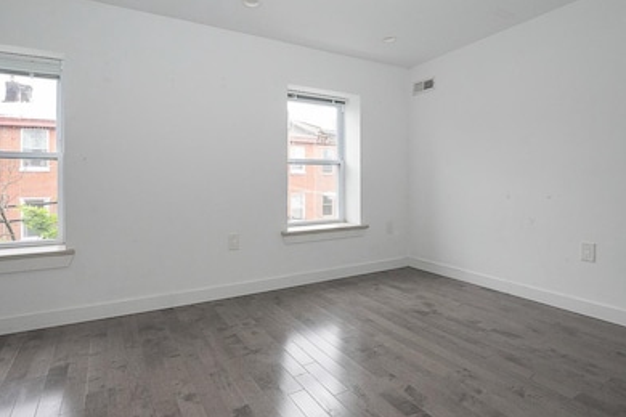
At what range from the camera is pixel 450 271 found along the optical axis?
3792mm

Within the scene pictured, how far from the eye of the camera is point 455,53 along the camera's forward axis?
3.58m

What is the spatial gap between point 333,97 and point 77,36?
2403 mm

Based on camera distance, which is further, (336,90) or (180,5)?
(336,90)

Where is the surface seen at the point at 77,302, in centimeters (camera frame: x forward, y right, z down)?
(268, -177, 69)

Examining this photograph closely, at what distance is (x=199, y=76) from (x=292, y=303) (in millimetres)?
2165

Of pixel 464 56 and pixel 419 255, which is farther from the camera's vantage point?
pixel 419 255

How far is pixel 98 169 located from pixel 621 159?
3.94m

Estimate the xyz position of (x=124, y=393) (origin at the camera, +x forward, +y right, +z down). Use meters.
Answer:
(1.81, -0.94, 0.92)

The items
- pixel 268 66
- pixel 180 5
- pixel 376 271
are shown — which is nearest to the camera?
pixel 180 5

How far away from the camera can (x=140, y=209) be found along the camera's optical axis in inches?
112

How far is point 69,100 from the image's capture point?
8.42ft

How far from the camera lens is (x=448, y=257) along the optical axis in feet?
12.5

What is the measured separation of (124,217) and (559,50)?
382cm

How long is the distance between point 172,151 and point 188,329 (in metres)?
1.44

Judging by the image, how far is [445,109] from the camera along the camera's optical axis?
3.74m

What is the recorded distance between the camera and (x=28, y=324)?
2.53 meters

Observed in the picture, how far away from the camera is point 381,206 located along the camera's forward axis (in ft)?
13.4

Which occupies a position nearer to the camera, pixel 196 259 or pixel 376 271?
pixel 196 259

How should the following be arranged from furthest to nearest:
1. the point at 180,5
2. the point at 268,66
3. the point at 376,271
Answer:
the point at 376,271, the point at 268,66, the point at 180,5

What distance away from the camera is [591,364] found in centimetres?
202

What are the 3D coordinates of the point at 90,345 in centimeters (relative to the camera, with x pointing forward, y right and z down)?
(233, -144, 88)

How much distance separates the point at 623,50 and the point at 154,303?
13.4 ft
